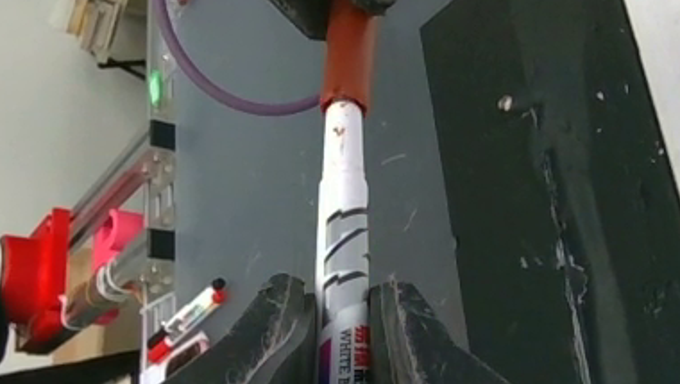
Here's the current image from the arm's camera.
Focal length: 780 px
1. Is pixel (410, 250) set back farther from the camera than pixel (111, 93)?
no
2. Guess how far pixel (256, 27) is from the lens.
0.694 m
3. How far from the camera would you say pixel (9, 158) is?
2.396 m
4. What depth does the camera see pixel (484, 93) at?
0.436 m
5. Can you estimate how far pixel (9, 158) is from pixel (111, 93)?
0.406 m
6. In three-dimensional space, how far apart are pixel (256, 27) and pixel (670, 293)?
0.470 m
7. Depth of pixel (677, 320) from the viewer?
0.315 m
